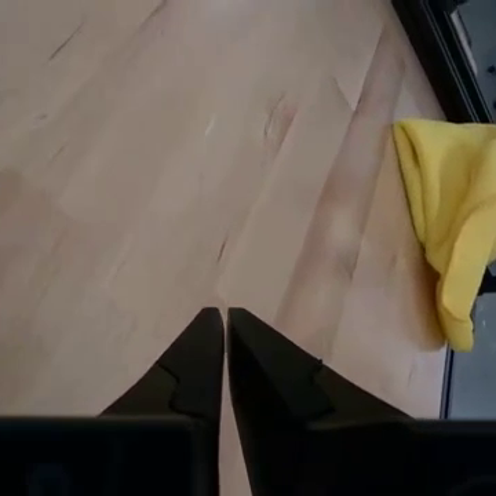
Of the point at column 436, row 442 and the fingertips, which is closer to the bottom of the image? The point at column 436, row 442
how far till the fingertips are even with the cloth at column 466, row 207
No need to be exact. 22 cm
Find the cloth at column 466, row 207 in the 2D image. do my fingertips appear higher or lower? Lower
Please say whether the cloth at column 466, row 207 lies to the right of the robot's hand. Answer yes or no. Yes
